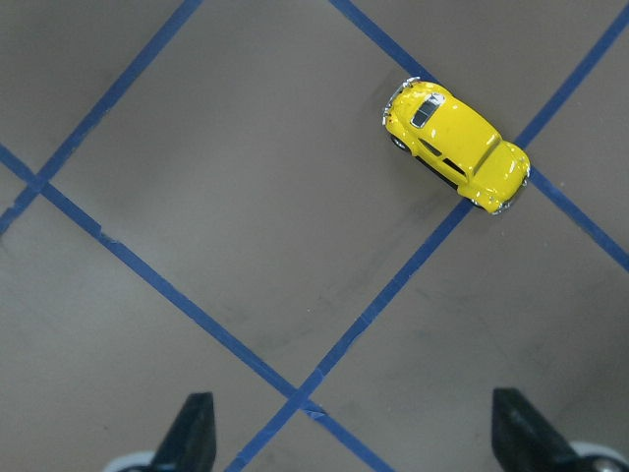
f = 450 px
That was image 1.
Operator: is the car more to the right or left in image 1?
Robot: Right
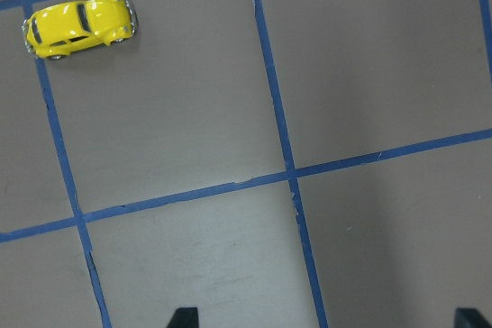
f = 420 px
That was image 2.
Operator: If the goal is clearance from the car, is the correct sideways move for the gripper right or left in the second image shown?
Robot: Right
